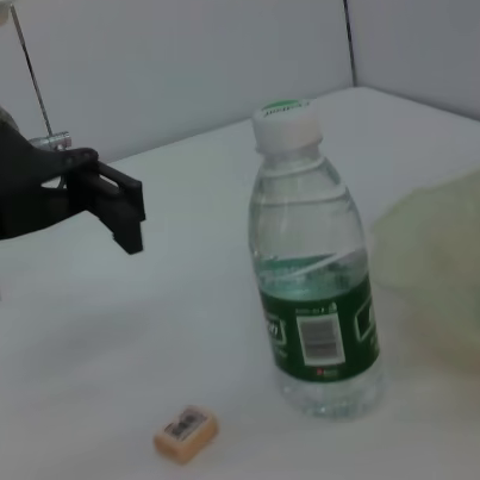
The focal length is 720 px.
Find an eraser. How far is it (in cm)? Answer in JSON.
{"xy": [185, 432], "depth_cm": 40.5}
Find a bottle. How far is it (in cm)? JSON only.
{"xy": [317, 315], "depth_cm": 37.7}
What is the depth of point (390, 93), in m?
0.89
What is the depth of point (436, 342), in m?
0.45
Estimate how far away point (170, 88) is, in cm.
90.6
